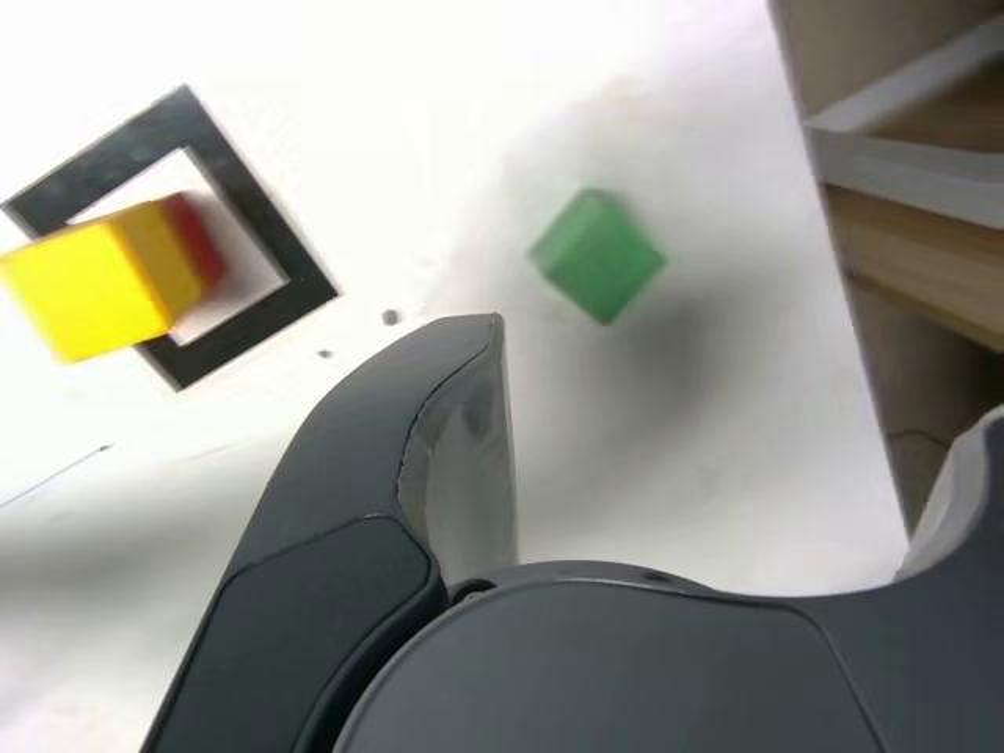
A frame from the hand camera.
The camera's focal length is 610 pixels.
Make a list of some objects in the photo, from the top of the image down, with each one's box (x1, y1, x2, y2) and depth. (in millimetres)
1. black square frame: [0, 86, 337, 391]; 252 mm
2. green cube: [530, 190, 665, 325]; 260 mm
3. red block: [160, 193, 224, 293]; 260 mm
4. yellow block: [0, 202, 202, 361]; 200 mm

